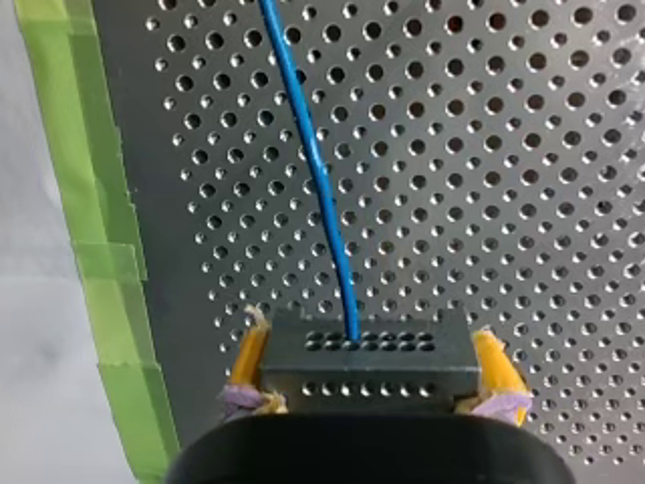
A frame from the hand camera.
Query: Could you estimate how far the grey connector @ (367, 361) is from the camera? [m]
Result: 0.114 m
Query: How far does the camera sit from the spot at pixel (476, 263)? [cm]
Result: 35.1 cm
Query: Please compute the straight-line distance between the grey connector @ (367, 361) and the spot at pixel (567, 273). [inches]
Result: 10.6 in
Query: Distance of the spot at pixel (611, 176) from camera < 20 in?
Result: yep
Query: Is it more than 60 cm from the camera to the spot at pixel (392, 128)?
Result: nope
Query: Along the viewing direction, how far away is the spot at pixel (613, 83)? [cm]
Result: 29.7 cm
